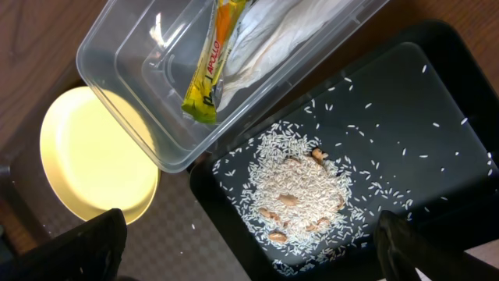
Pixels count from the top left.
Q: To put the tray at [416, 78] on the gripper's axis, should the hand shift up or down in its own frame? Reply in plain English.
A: In the tool frame, the vertical direction toward the tray at [416, 78] is up.
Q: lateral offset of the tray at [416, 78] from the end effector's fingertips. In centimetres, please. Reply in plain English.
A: The off-center distance of the tray at [416, 78] from the gripper centerline is 15.5cm to the right.
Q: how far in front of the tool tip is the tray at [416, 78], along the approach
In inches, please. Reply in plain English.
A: The along-axis distance from the fingertips to the tray at [416, 78] works out to 6.4in.
